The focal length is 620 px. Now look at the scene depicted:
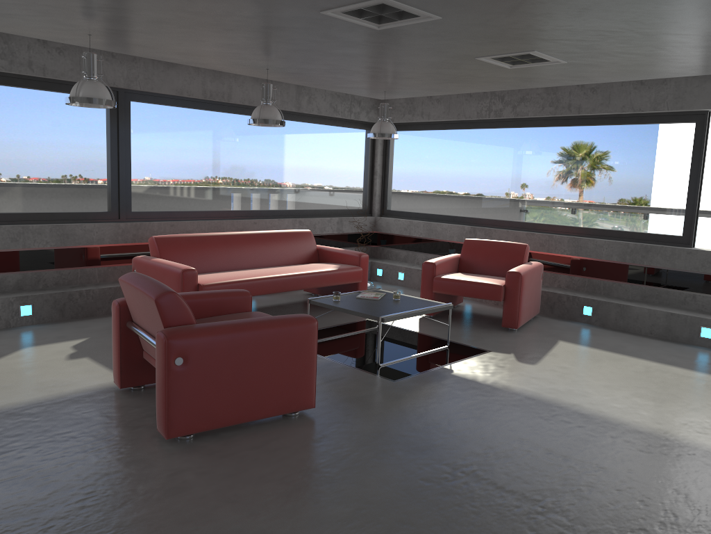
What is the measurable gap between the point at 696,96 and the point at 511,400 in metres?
4.29

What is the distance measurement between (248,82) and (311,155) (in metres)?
1.52

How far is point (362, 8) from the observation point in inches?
153

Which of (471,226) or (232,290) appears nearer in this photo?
(232,290)

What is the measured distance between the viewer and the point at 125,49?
553cm

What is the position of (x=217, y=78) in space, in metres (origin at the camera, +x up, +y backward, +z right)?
(2.34, -7.63, -1.71)

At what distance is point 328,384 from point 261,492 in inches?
66.8

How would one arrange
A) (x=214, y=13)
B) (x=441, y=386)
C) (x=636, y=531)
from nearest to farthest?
(x=636, y=531) → (x=214, y=13) → (x=441, y=386)

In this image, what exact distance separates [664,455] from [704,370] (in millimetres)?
2200

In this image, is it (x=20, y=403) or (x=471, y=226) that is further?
(x=471, y=226)

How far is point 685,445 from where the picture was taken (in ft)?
12.8

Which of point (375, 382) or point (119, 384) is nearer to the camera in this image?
point (119, 384)

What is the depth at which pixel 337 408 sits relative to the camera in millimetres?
4274

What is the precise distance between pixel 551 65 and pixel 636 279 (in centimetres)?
302

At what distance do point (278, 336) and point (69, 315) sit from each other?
3538 mm

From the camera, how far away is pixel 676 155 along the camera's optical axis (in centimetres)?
698

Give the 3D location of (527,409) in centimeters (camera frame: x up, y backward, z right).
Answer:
(-102, -441, 123)

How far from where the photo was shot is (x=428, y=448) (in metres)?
3.70

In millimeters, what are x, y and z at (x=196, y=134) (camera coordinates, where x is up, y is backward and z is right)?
(1653, -7694, -1991)

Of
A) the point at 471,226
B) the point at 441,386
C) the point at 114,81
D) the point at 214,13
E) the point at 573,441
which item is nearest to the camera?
the point at 573,441

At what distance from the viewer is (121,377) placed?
14.3ft

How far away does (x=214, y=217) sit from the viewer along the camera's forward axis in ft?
26.1

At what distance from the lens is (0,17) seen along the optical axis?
4.51m
